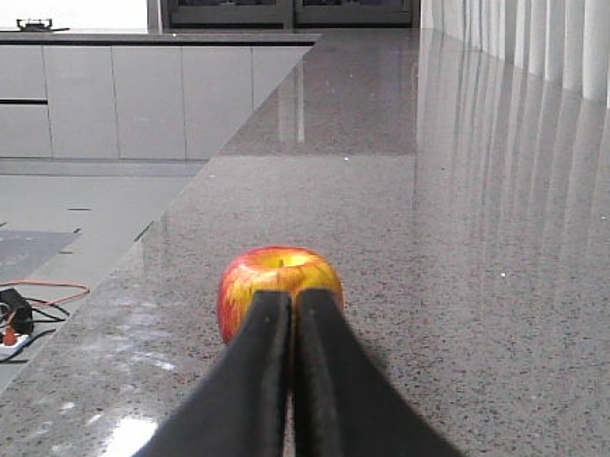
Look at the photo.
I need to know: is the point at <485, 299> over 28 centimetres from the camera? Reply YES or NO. YES.
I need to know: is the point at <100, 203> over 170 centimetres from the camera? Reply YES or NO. YES.
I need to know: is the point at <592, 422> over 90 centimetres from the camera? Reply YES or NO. NO.
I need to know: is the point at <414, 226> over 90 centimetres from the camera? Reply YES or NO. NO.
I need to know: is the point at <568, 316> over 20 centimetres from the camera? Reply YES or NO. YES.
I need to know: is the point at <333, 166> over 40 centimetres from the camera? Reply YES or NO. YES.
